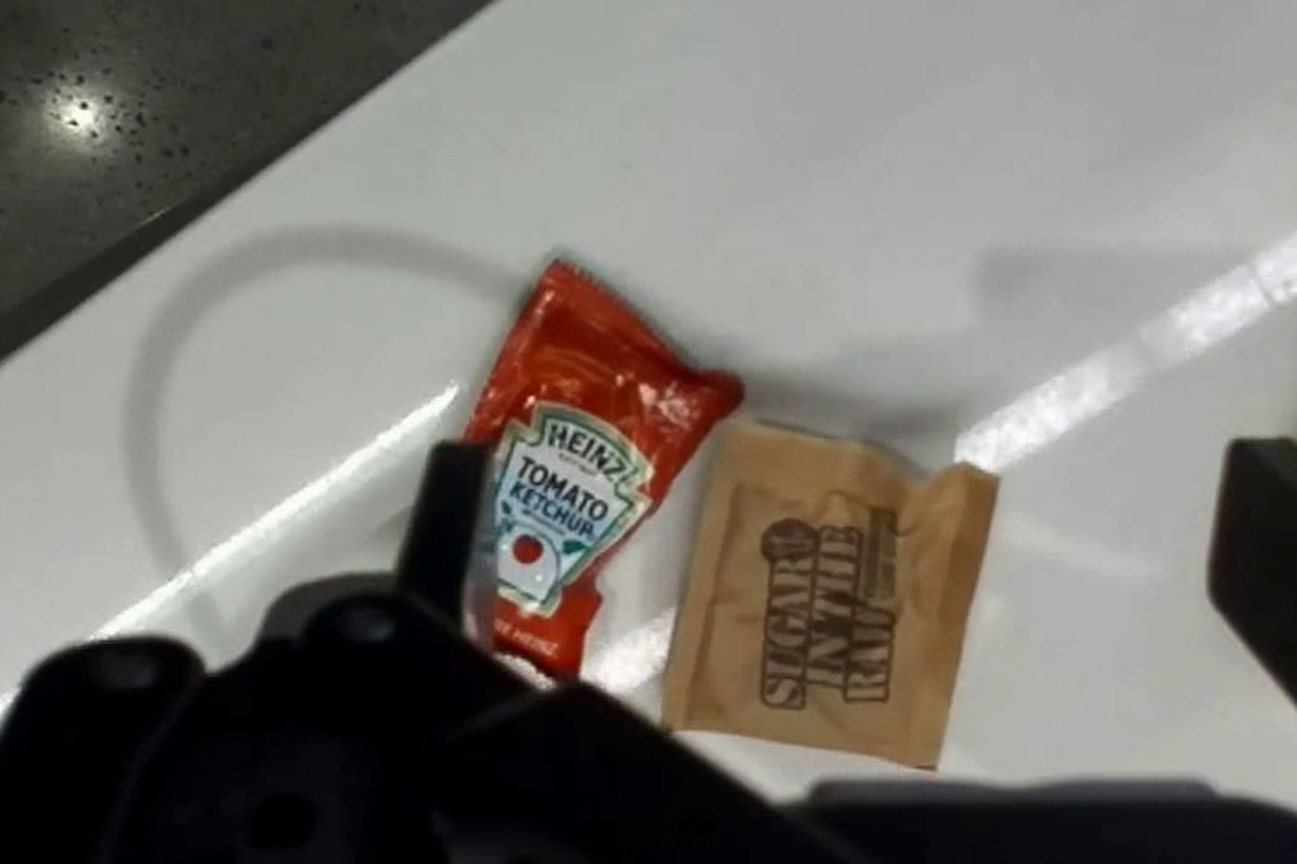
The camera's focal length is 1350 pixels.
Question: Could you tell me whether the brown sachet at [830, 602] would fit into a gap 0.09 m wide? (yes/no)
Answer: yes

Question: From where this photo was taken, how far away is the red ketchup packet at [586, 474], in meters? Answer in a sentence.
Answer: From where the picture was taken, the red ketchup packet at [586, 474] is about 0.234 m away.

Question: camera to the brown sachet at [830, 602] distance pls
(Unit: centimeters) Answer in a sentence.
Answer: From the viewpoint of this photo, the brown sachet at [830, 602] is 23.6 cm away.

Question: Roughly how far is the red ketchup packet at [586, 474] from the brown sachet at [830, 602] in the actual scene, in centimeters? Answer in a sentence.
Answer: The vector from the red ketchup packet at [586, 474] to the brown sachet at [830, 602] has a length of 4.9 cm.

